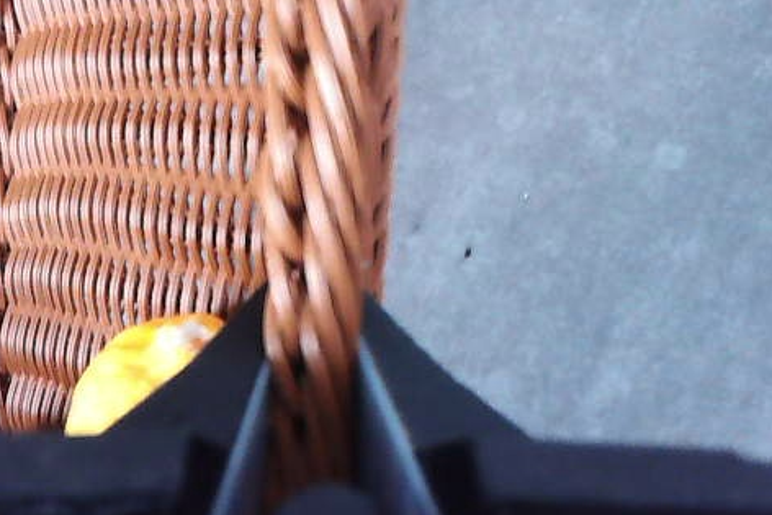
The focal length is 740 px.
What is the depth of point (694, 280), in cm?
26.7
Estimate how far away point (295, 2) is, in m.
0.104
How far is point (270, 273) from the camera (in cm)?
10.2
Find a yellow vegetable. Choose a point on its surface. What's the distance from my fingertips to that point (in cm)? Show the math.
Where the fingertips would meet: at (319, 295), depth ≈ 13.4 cm
Yellow vegetable: at (149, 352), depth ≈ 17.4 cm
Forward = object depth - fingertip depth = 17.4 - 13.4 = 4.0 cm
Right of the fingertips ≈ -4.0 cm
Down from the fingertips ≈ 2.1 cm
Straight-line distance = sqrt(forward^2 + right^2 + down^2) = sqrt(4.0^2 + (-4.0)^2 + 2.1^2) = 6.0 cm
